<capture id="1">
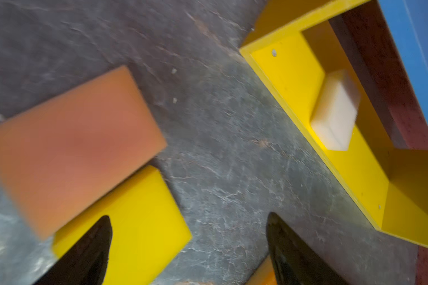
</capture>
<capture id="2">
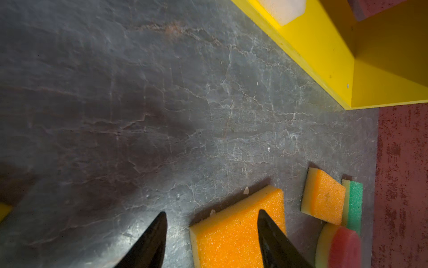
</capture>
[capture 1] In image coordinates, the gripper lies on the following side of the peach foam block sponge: right.
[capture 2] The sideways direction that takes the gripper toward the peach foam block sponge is right.
